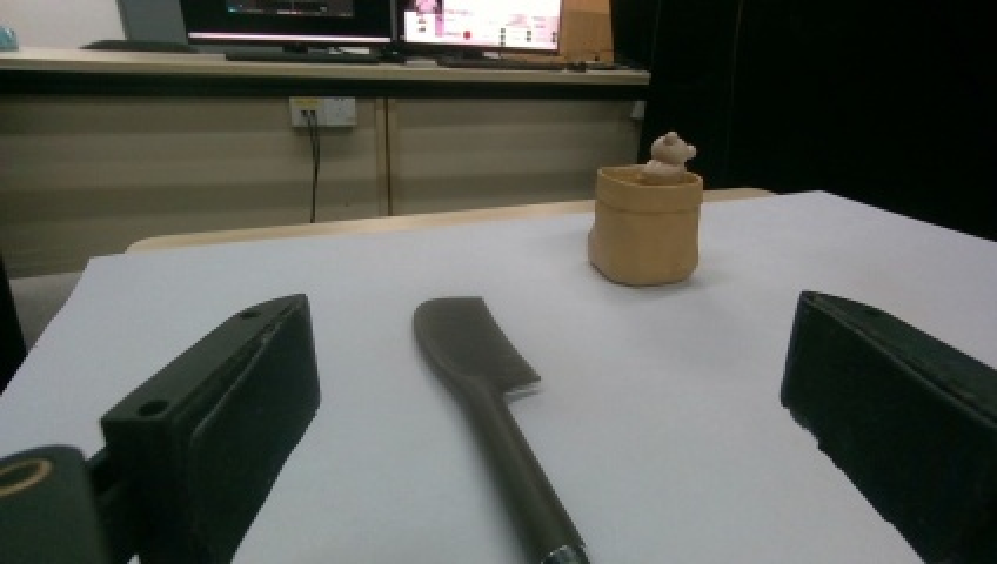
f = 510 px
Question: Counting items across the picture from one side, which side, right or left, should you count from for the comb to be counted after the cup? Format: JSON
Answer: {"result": "right"}

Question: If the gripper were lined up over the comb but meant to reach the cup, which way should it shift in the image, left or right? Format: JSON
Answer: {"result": "right"}

